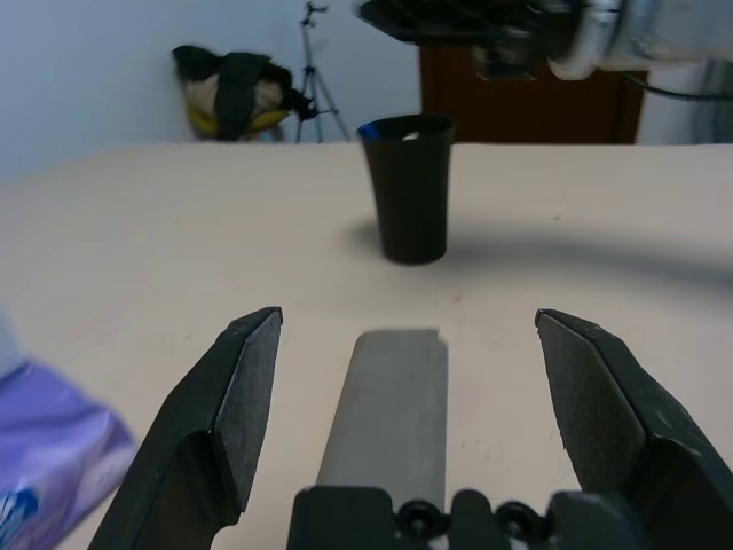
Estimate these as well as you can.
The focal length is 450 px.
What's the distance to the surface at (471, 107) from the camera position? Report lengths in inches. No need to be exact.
81 inches.
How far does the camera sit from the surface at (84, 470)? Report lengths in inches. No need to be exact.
8 inches.
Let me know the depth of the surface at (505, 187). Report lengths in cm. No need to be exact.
52 centimetres.
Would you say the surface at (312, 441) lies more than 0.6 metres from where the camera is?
No.
